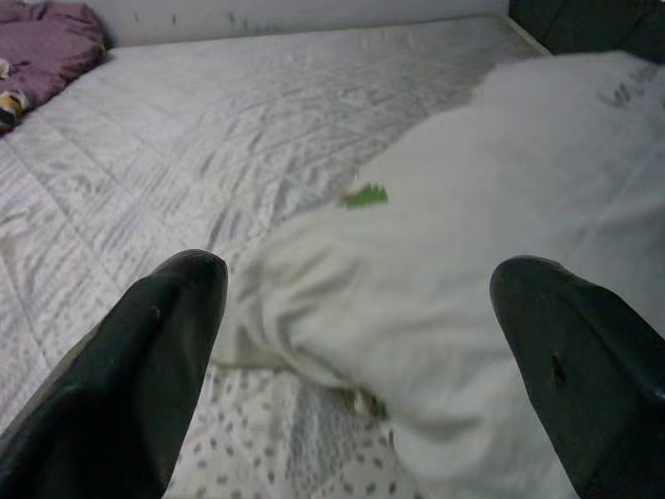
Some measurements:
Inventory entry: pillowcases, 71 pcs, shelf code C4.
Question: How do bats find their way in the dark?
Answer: Many bats use echolocation, listening for the echoes of their calls.

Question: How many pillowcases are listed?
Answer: 71 pcs

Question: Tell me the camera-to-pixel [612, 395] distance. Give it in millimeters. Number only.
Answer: 62

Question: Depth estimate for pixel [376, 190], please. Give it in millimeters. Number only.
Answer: 377

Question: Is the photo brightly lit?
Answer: No, the photo is rather dim.

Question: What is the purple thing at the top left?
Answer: It looks like a crumpled piece of purple fabric.

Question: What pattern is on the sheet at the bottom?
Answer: It has small dark spots on a pale background.

